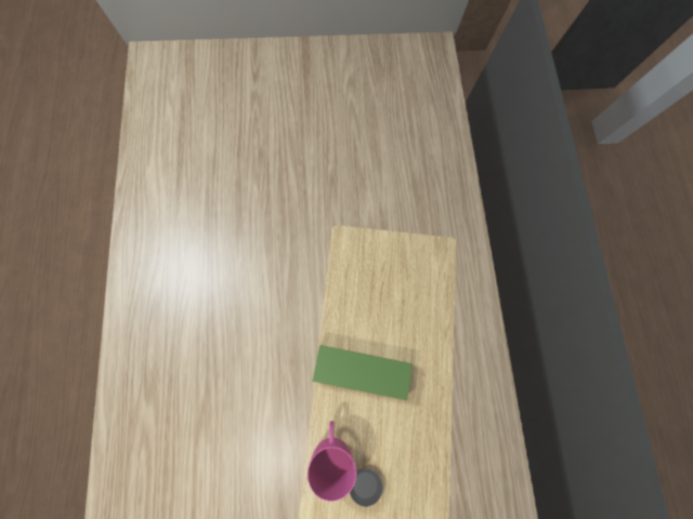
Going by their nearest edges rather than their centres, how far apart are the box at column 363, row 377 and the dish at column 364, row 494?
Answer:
about 14.9 cm
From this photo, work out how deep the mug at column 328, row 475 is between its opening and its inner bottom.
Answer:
about 8.9 cm
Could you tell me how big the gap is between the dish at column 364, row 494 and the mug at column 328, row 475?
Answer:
about 1.0 cm
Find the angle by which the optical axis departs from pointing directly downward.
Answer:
about 14°
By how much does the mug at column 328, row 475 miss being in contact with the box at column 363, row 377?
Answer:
about 6.6 cm
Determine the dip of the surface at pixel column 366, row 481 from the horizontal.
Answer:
about 0°
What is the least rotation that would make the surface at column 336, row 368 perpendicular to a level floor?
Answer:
about 90°
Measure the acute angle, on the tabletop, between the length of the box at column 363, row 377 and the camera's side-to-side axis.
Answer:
about 11°
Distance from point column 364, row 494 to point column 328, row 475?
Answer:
about 8.3 cm
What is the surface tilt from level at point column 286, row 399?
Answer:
about 0°
